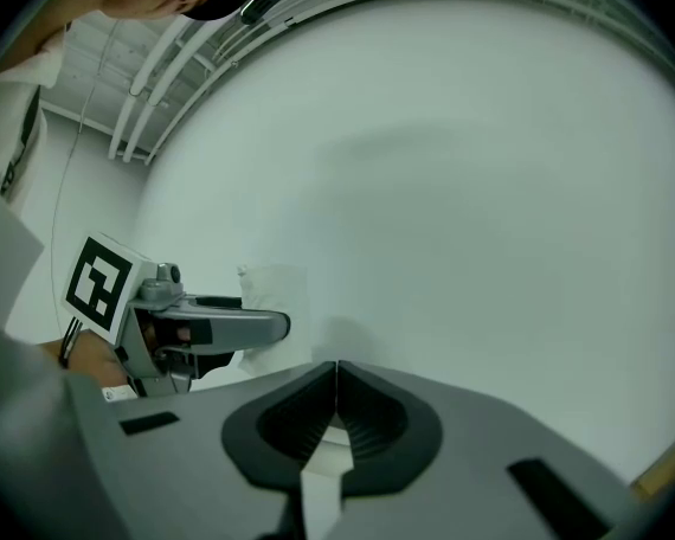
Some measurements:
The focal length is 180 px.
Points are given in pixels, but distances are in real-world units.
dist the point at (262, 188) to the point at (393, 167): 24.5 cm
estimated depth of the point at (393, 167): 23.1 cm
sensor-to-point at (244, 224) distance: 32.6 cm
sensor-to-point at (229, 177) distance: 37.2 cm
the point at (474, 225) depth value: 18.4 cm
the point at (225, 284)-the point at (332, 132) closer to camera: The point at (332, 132)
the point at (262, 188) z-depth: 32.0 cm
